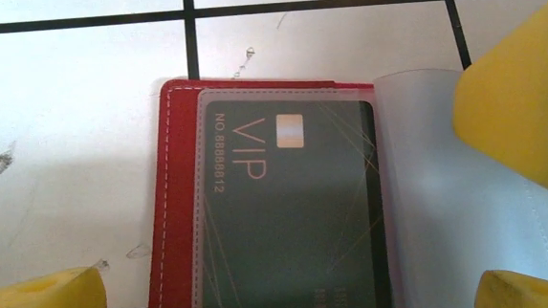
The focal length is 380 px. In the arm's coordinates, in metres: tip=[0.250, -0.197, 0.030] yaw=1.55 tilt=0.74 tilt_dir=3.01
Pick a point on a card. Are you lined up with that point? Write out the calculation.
Card: at (287, 245)
Going straight down, the gripper lands at: (285, 284)
Error right in the picture ≈ 0.001 m
Error up in the picture ≈ 0.010 m
Picture right, in the arm's axes = (cos(yaw), sin(yaw)) = (cos(1.55), sin(1.55)) = (0.021, 1.000)
Picture up, in the arm's axes = (-sin(yaw), cos(yaw)) = (-1.000, 0.021)
Move = error right * picture right + error up * picture up = 0.001 * (0.021, 1.000) + 0.010 * (-1.000, 0.021) = (-0.010, 0.001) m
Target = tip + move = (0.250, -0.197) + (-0.010, 0.001) = (0.240, -0.196) m
Distance to move = sqrt((-0.010)^2 + 0.001^2) = 0.010 m
Lined up (within 0.02 m)? 0.010 < 0.02, so yes
